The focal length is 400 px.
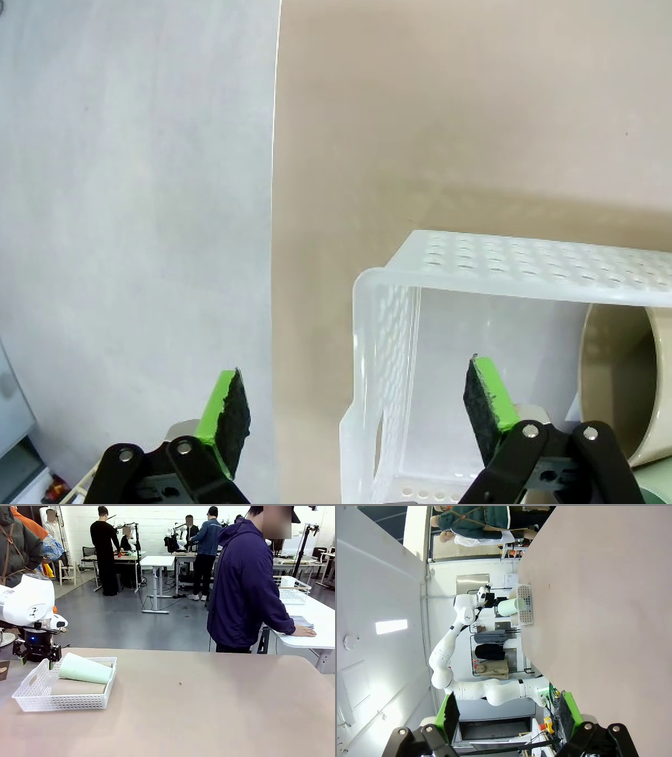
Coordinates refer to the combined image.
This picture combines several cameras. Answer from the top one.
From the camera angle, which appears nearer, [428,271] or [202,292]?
[428,271]

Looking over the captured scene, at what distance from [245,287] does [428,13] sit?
1283 mm

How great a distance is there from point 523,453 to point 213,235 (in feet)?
4.379

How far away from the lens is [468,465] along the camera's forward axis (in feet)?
0.788

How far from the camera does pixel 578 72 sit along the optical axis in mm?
141

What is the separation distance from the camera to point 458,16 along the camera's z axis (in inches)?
5.85

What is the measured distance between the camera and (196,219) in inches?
52.13

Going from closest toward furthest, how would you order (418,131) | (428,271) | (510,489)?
(510,489) < (428,271) < (418,131)

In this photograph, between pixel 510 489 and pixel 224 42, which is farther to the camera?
pixel 224 42

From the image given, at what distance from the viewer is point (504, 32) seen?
145mm

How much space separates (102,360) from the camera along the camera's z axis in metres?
1.827

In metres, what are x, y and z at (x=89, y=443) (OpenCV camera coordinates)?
(-1.865, 1.438, 2.362)

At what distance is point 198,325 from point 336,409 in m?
1.376

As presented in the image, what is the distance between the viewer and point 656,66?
0.411 feet

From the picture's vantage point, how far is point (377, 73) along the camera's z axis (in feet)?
0.556

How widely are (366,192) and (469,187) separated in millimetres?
49

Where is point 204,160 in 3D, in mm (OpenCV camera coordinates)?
(-426, -296, 1233)
